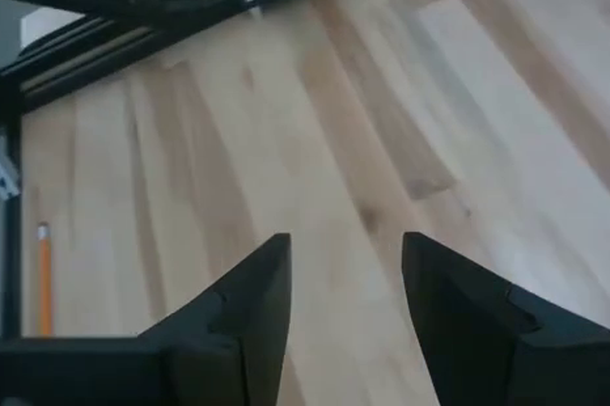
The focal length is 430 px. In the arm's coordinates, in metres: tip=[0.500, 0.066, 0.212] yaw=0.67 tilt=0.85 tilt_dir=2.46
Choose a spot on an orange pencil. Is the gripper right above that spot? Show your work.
Orange pencil: at (45, 225)
Going straight down, the gripper lands at: (396, 334)
Gap right in the image ≈ -0.336 m
Gap up in the image ≈ 0.108 m
Image right, in the arm's axes = (cos(yaw), sin(yaw)) = (cos(0.67), sin(0.67)) = (0.784, 0.621)
Image up, in the arm's axes = (-sin(yaw), cos(yaw)) = (-0.621, 0.784)
Move = gap right × image right + gap up × image up = -0.336 × (0.784, 0.621) + 0.108 × (-0.621, 0.784) = (-0.330, -0.124) m
New position = tip + move = (0.500, 0.066) + (-0.330, -0.124) = (0.170, -0.058) m
Length of the move = √((-0.330)² + (-0.124)²) = 0.353 m
Lined up (within 0.02 m)? 0.353 ≥ 0.02, so no
